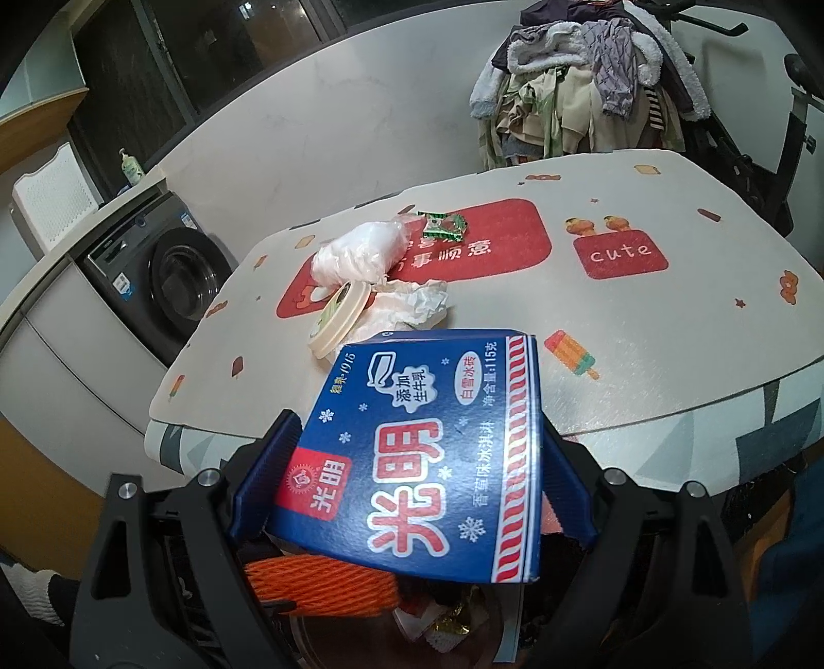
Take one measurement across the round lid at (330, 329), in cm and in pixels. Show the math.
Actual size ≈ 8.3 cm
Edges: (313, 355), (363, 282)
Size in pixels = sqrt((363 - 313)^2 + (355 - 282)^2) = 88 px
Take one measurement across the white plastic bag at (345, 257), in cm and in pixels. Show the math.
Actual size ≈ 11.9 cm
Edges: (311, 264), (407, 247)
Size in pixels = sqrt((407 - 311)^2 + (264 - 247)^2) = 97 px
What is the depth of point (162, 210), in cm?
92.5
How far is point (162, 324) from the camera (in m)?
0.841
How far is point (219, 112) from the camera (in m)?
0.856
